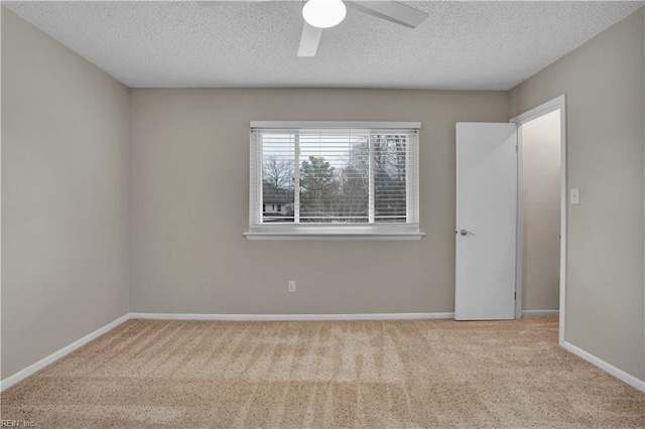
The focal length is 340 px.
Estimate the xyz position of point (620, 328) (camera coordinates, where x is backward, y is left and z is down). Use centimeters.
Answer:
(-234, -205, 79)

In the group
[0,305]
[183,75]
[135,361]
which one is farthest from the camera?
[183,75]

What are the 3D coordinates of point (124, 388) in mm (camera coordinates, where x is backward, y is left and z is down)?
(-2207, 1282, 1126)

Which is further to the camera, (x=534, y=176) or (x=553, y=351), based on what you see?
(x=534, y=176)

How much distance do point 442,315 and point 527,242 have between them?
4.09 ft

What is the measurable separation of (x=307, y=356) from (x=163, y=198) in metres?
2.22

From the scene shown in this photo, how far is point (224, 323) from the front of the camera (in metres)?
3.46

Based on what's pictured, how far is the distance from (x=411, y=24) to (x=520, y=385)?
92.2 inches

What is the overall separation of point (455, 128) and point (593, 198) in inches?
58.4

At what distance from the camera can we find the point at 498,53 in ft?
9.20

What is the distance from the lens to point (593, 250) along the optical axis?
2.56m

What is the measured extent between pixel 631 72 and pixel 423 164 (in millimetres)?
1724

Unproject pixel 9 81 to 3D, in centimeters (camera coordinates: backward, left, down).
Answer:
(-221, 203, -87)

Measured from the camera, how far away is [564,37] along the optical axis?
2.55m

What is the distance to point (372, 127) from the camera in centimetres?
359

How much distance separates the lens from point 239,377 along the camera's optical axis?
7.68ft

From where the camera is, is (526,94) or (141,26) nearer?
(141,26)

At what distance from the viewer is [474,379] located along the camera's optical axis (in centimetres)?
232

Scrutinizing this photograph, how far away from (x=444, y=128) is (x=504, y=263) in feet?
5.07

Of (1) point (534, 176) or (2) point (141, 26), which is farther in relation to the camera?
(1) point (534, 176)

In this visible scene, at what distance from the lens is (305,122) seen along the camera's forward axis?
3564mm

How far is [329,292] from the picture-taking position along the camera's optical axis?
3609 mm

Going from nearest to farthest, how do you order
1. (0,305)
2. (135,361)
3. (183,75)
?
(0,305), (135,361), (183,75)
